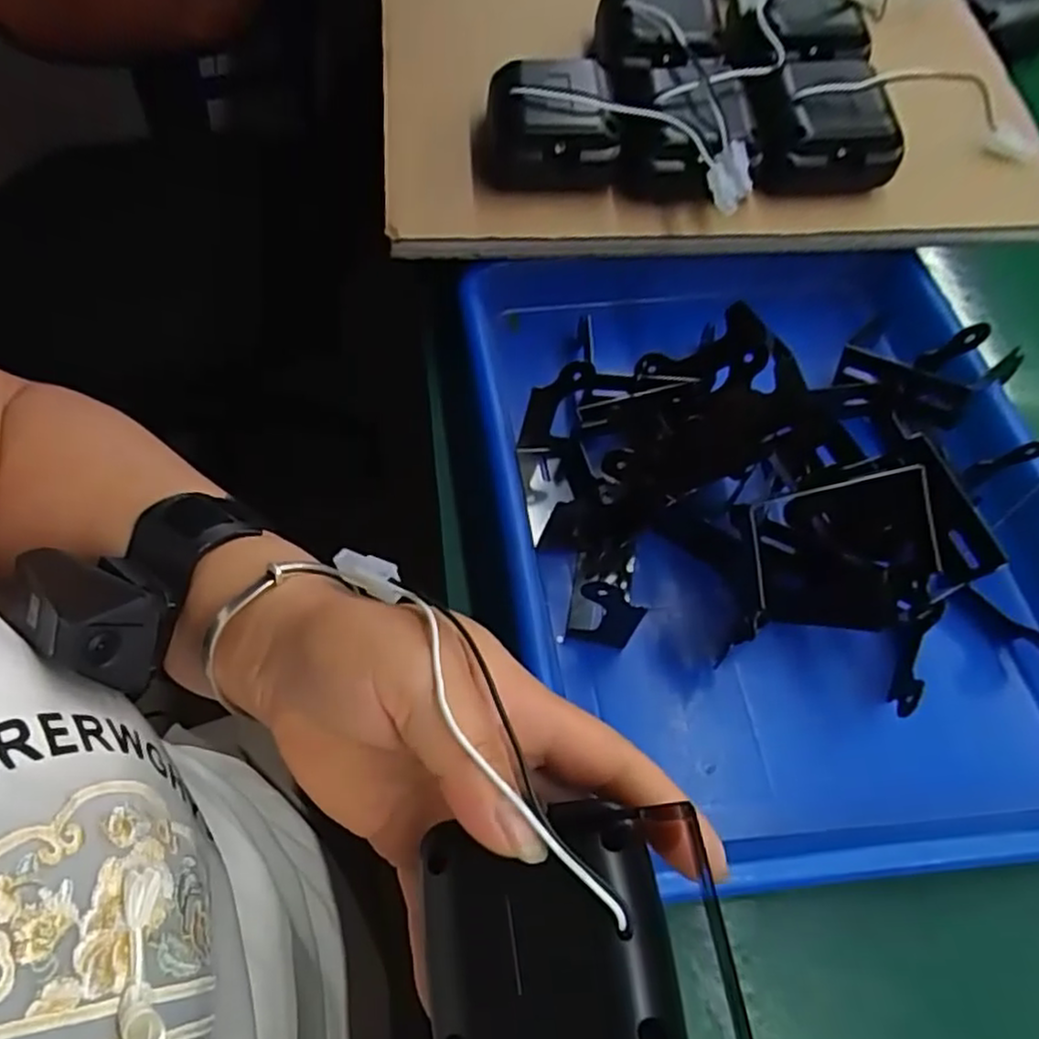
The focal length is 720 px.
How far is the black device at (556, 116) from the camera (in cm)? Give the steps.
Edges: (476, 135), (620, 134)
Actual size ≈ 7.3 cm
Size in pixels = √((620 - 476)² + (135 - 134)²) = 144 px
Depth = focal length · actual size / size in pixels = 720 · 7.3 / 144 = 36.5 cm
